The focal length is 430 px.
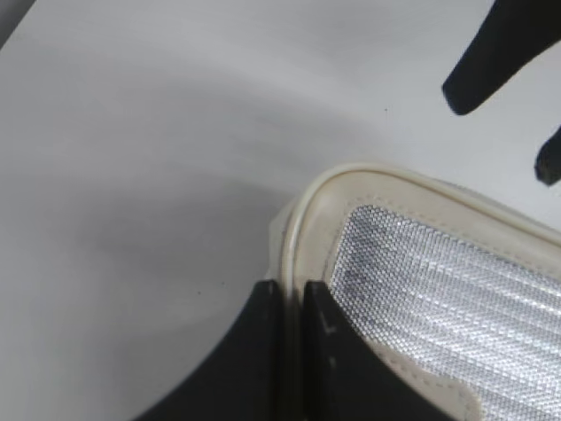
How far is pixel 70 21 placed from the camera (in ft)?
1.107

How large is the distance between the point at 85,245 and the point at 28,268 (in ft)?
0.111

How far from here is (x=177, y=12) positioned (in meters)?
0.350

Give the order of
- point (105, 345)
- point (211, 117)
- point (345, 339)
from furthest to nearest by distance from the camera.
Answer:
1. point (211, 117)
2. point (105, 345)
3. point (345, 339)

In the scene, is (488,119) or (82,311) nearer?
(82,311)

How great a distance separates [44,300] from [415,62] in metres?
0.316

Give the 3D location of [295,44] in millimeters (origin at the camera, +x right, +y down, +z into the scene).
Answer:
(12, -134, 348)

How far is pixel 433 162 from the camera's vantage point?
31.9 centimetres

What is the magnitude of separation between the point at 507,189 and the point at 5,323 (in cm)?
33.8

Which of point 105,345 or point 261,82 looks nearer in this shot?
point 105,345

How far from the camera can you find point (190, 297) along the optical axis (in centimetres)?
27.2

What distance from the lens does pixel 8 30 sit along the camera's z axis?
346 millimetres

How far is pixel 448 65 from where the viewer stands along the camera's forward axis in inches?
13.95

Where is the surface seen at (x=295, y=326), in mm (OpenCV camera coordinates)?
(4, 32, 121)

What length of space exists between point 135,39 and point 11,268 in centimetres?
18.9

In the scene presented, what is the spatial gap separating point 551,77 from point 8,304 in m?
0.428

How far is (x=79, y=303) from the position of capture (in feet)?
0.864

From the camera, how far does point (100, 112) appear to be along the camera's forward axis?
312 millimetres

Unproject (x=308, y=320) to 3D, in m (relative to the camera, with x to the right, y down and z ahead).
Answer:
(0.006, 0.025, 0.098)

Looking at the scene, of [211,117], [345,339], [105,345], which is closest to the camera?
[345,339]

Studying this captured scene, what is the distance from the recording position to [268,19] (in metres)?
0.355

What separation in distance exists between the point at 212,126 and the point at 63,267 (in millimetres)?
135

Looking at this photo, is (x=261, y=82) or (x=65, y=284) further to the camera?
(x=261, y=82)
